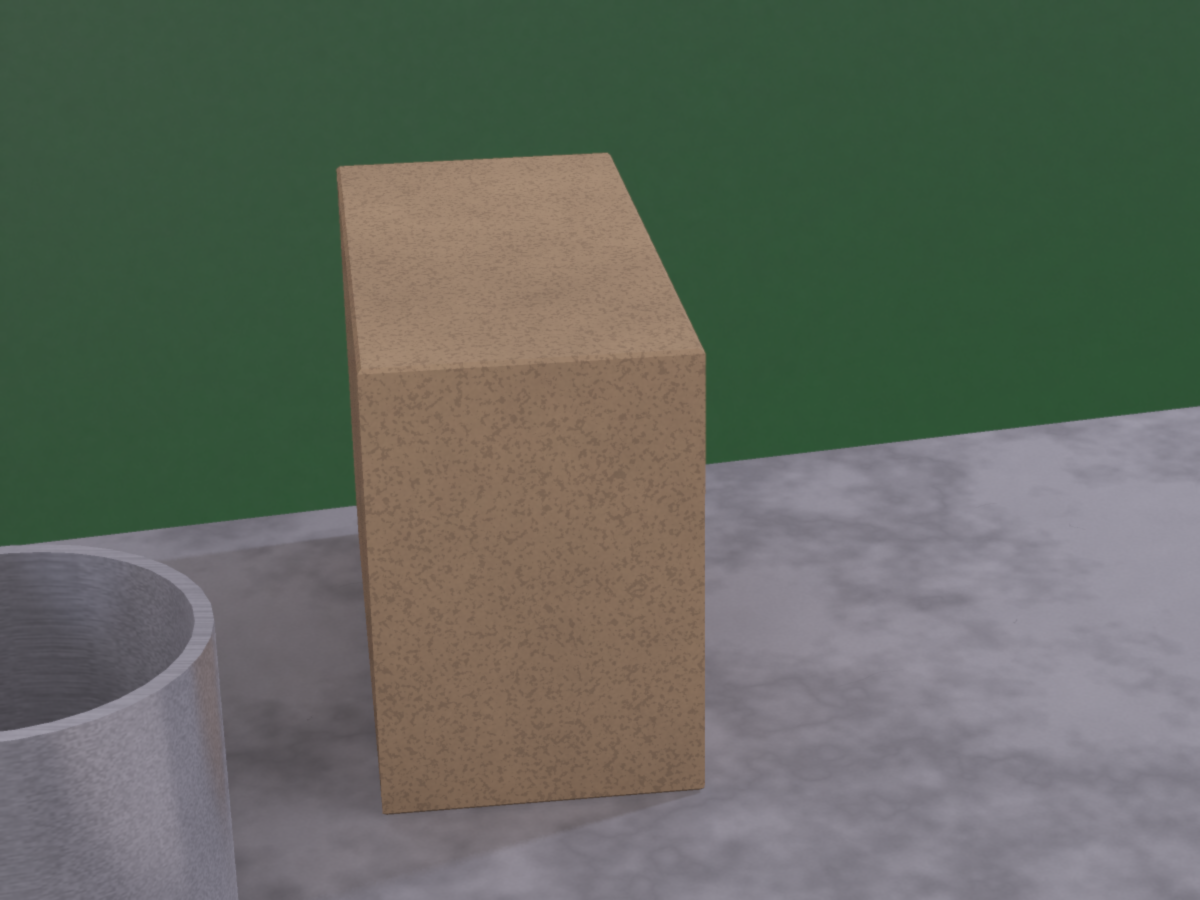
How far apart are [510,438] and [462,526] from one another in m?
0.02

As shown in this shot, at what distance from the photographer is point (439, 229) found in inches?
20.16

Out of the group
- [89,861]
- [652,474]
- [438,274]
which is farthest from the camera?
[438,274]

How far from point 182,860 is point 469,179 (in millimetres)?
213

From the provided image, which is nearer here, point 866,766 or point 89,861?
point 89,861

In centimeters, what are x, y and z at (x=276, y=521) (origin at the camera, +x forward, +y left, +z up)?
(60.1, 8.0, -1.8)

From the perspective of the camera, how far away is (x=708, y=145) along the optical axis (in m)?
3.29

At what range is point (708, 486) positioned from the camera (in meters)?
0.62

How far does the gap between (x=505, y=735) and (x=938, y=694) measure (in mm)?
101

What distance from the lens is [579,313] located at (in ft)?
1.52

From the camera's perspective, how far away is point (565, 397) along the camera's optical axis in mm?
443

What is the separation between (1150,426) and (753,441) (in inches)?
66.33

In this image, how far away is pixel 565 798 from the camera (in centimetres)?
47.6

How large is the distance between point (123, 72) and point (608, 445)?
3.40 metres

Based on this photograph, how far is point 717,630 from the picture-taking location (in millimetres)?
543

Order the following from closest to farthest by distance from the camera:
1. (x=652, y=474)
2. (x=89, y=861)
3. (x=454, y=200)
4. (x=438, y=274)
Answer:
(x=89, y=861), (x=652, y=474), (x=438, y=274), (x=454, y=200)

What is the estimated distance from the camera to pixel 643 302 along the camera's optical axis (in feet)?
1.53

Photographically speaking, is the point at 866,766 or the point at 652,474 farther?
the point at 866,766

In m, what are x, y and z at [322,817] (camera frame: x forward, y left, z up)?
(0.473, 0.054, -0.072)

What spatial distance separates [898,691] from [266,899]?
0.15 m

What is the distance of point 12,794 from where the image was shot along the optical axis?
35.4 centimetres

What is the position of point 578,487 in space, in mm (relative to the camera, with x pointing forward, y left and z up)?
(450, 4, -7)
